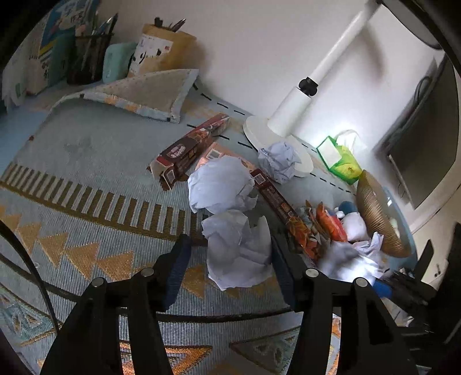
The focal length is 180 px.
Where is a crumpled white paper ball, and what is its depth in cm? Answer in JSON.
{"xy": [239, 254], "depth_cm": 9.9}
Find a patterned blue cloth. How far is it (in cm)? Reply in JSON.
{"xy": [86, 179], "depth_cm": 11.3}
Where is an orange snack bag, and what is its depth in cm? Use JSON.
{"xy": [331, 225], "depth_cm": 19.6}
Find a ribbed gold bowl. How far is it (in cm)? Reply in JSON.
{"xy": [374, 213], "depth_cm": 26.5}
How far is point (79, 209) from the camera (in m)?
0.097
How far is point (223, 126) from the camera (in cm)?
24.9
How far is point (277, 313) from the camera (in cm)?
11.8
